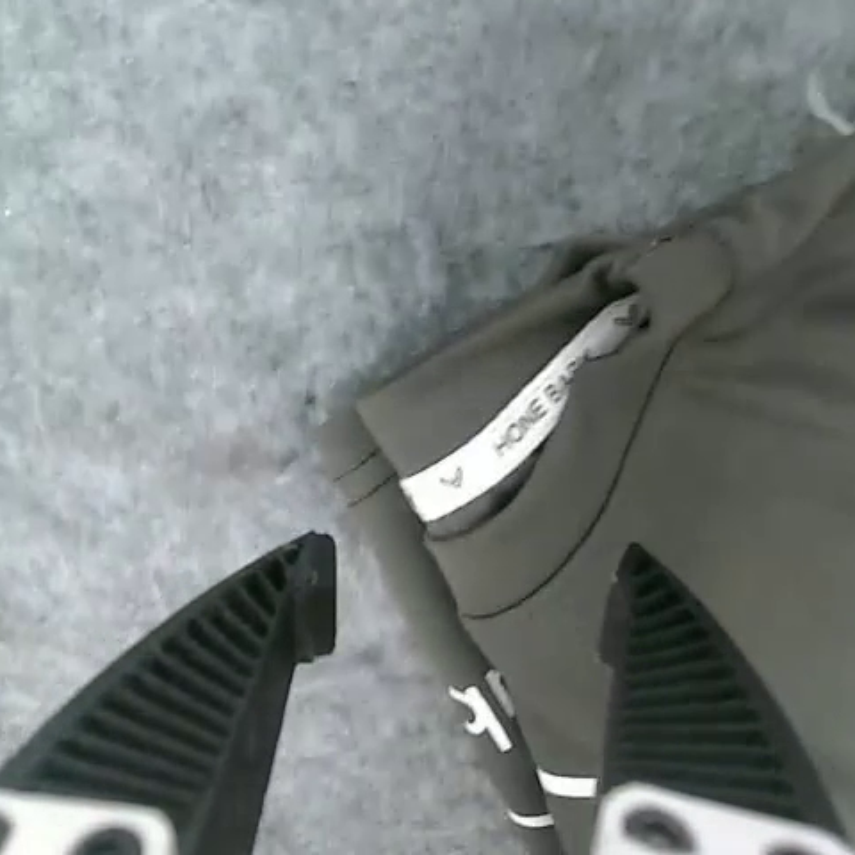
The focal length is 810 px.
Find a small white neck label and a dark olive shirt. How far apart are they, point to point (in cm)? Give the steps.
Small white neck label: at (519, 419), depth ≈ 15.3 cm
Dark olive shirt: at (770, 446), depth ≈ 15.0 cm
Offset in the image plane ≈ 4.6 cm
Depth offset = 15.3 - 15.0 = 0.3 cm
Total distance = √(offset in the image plane² + depth offset²) = √(4.6² + 0.3²) = 4.6 cm
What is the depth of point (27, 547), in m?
0.186
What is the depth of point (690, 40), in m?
0.151
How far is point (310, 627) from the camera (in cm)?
11.8
